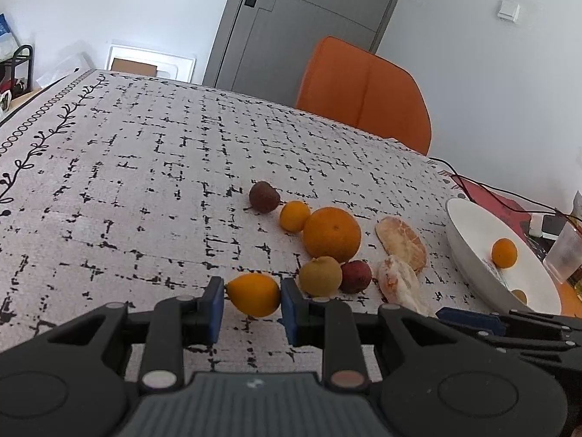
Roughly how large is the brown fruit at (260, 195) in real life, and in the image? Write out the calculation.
Physical size ≈ 2.5 cm
Edge pixels: (252, 187), (275, 208)
Apparent size = √((275 - 252)² + (208 - 187)²) = 31 px
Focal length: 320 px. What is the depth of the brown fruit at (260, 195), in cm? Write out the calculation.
Depth = focal length · physical size / apparent size = 320 · 2.5 / 31 = 25.8 cm
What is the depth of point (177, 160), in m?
0.274
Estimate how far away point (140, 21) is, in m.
1.362
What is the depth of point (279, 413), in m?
0.050
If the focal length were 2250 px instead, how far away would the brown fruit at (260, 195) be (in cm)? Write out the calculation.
Depth = focal length · physical size / apparent size = 2250 · 2.5 / 31 = 181.5 cm
